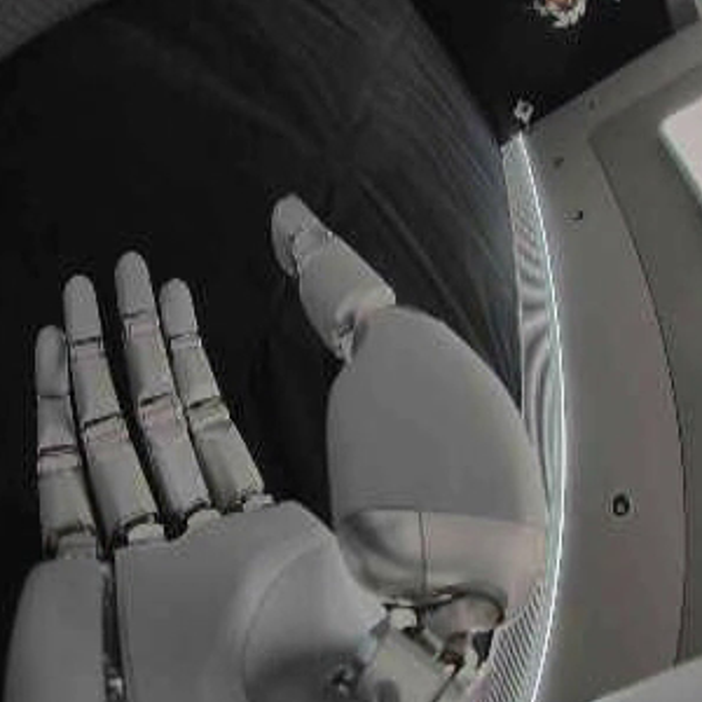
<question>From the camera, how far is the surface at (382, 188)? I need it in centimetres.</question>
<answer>It's 92.1 centimetres away.</answer>
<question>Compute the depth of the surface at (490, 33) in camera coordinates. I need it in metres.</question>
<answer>1.894 metres, roughly.</answer>
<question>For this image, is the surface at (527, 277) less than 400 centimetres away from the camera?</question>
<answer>Yes</answer>
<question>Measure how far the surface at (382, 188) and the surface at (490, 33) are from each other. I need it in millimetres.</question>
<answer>Best guess: 2114 millimetres.</answer>
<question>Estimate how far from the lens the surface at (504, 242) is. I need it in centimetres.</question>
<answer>It's 192.3 centimetres away.</answer>
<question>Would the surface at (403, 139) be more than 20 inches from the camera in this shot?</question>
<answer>Yes</answer>
